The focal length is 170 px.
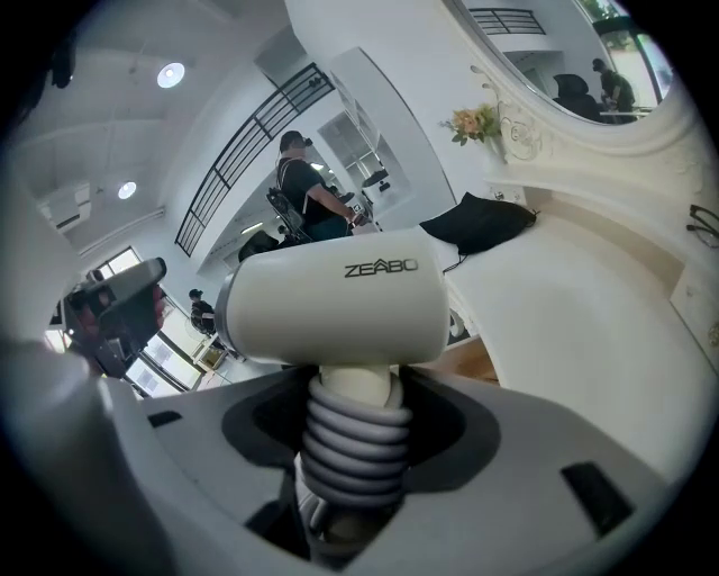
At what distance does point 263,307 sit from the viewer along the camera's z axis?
0.233 ft

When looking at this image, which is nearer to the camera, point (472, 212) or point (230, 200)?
point (472, 212)

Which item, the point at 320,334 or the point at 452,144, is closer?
the point at 320,334

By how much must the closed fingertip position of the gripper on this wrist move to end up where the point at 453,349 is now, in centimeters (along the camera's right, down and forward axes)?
(18.1, 6.5, 17.0)

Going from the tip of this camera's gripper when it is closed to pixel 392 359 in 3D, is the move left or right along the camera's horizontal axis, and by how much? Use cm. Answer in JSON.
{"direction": "right", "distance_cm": 2.2}

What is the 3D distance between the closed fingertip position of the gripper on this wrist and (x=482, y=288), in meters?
0.280

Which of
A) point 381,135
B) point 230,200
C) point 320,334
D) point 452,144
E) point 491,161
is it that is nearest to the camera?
point 320,334

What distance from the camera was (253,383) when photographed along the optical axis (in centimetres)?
6.0

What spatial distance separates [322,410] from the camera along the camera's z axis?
6.6cm

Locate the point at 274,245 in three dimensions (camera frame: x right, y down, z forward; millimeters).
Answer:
(-615, -287, 1150)

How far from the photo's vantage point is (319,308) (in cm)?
6.8

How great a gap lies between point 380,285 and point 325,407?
0.061 metres

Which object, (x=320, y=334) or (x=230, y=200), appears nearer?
(x=320, y=334)

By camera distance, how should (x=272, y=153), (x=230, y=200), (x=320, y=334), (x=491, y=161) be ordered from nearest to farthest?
1. (x=320, y=334)
2. (x=491, y=161)
3. (x=272, y=153)
4. (x=230, y=200)

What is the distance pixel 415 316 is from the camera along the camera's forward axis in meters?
0.063

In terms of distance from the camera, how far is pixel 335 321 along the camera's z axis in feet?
0.220

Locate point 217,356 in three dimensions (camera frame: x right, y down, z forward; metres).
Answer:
(-3.067, 1.543, 2.883)

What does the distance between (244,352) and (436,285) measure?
0.100m

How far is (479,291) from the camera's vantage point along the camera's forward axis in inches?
10.36

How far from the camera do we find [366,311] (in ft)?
0.214

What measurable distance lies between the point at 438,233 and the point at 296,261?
508mm

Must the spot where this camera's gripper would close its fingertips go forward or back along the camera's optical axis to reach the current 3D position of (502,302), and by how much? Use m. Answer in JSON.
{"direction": "forward", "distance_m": 0.114}

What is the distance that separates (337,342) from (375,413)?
0.036 metres

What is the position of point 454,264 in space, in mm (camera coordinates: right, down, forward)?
(211, -44, 342)

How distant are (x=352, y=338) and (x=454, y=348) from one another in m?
0.289

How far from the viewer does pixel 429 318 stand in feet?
0.208

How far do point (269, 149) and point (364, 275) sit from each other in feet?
13.037
